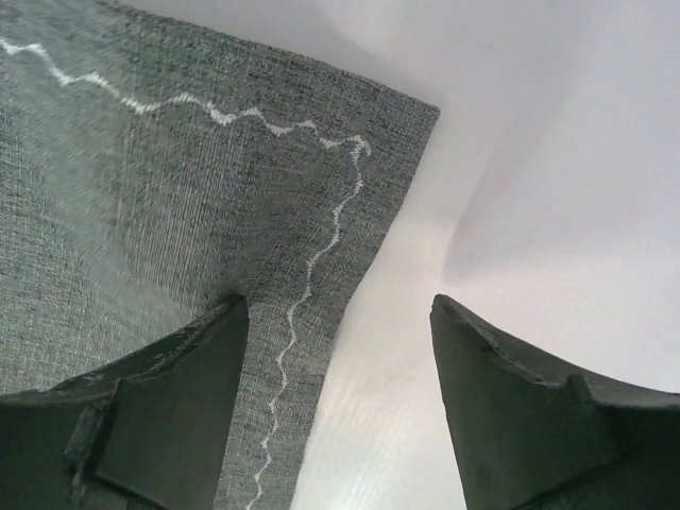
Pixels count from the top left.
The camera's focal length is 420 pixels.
Distance from the jaw tips to the stitched grey placemat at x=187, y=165 along the approach axis? Measure in mm. Tell me briefly.
Something like 22 mm.
If you want to line up with the stitched grey placemat, is it a left or a right move? Tell me briefly.
Left, judging by the image.
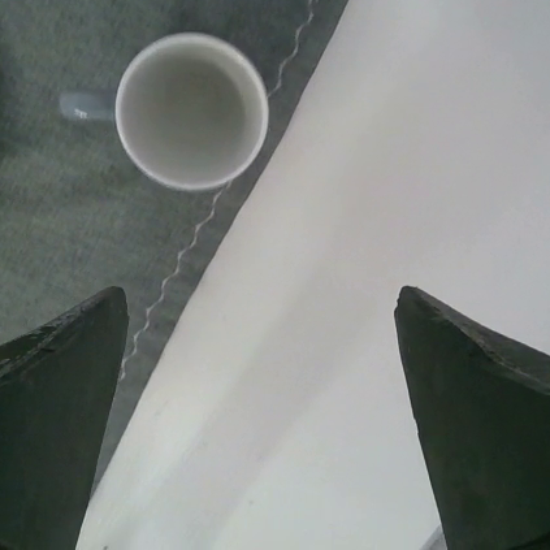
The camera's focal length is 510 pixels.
Distance from the jaw tips to the grey cloth at x=42, y=11 along the approach axis? Measure in mm. Tell me briefly.
Something like 197 mm.
If you want to line up with the grey cloth at x=42, y=11, is it a left or a right move? Tell me briefly.
Left, judging by the image.
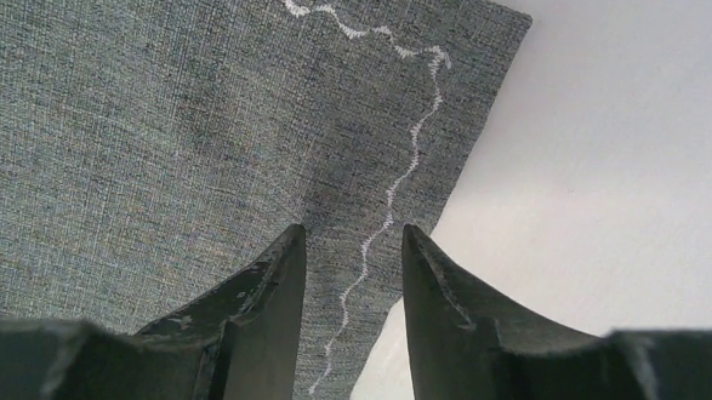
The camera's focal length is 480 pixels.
Distance from the jaw tips to the stitched grey placemat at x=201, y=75 along the approach axis? Measure in mm. Tell me briefly.
Something like 34 mm.
If you want to line up with the stitched grey placemat, is it a left or a right move? Tell me briefly.
Left, judging by the image.
